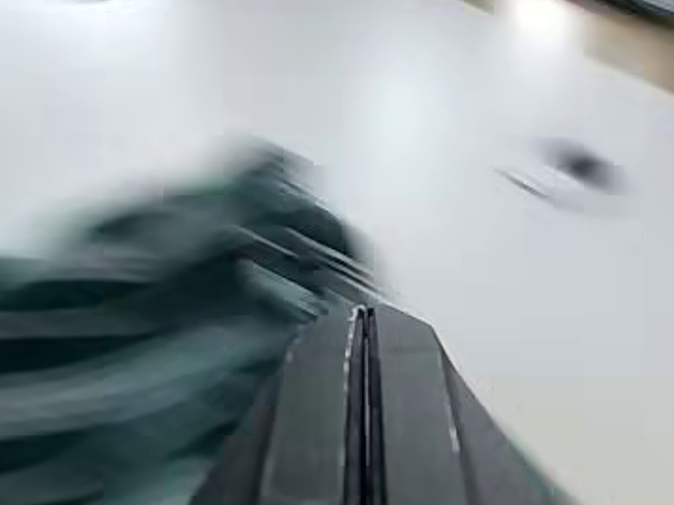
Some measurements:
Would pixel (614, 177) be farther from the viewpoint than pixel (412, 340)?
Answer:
Yes.
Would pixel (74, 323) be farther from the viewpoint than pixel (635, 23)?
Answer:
No.
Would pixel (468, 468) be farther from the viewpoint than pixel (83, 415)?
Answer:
No.
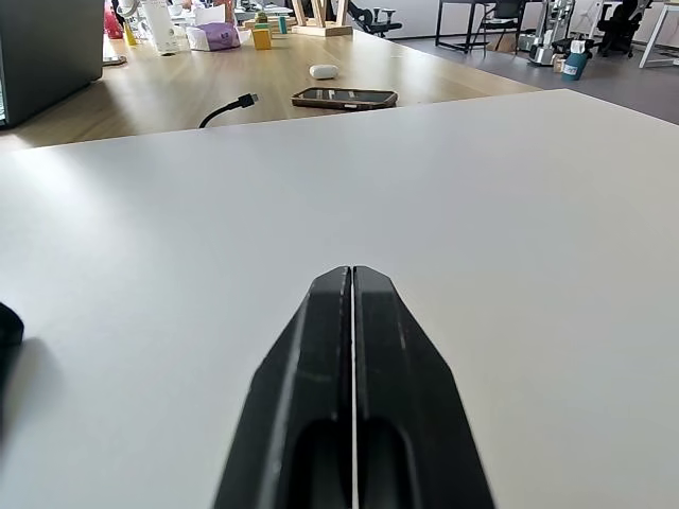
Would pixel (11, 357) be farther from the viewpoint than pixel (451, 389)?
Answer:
Yes.
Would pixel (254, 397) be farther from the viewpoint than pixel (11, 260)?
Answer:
No.
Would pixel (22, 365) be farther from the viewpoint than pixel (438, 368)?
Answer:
Yes.
